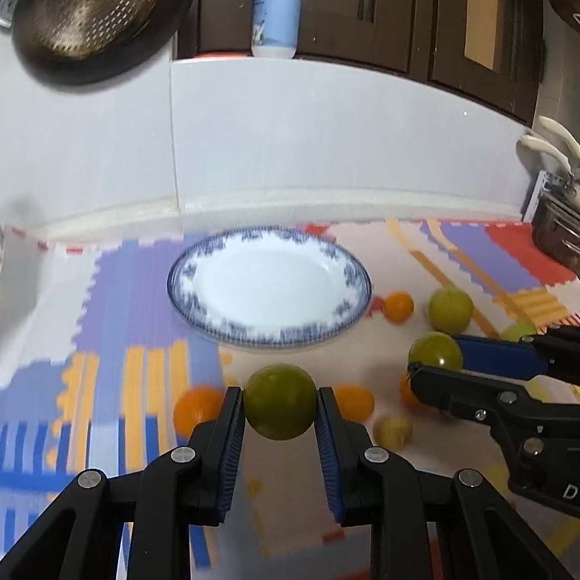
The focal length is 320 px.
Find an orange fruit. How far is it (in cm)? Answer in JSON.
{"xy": [201, 403], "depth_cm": 18.9}
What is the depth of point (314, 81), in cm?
31.6
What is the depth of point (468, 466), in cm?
18.6
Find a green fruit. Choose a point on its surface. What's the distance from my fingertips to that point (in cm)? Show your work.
Where the fingertips would meet: pixel (278, 398), depth ≈ 13.1 cm
Green fruit: pixel (281, 394), depth ≈ 10.5 cm
Forward = object depth − fingertip depth = 10.5 − 13.1 = -2.6 cm
Right of the fingertips ≈ 0.1 cm
Down from the fingertips ≈ -0.8 cm
Distance = √(forward² + right² + down²) = √((-2.6)² + 0.1² + (-0.8)²) = 2.7 cm
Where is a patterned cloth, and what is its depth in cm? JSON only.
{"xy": [90, 357], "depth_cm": 25.1}
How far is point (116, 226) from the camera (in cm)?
36.9
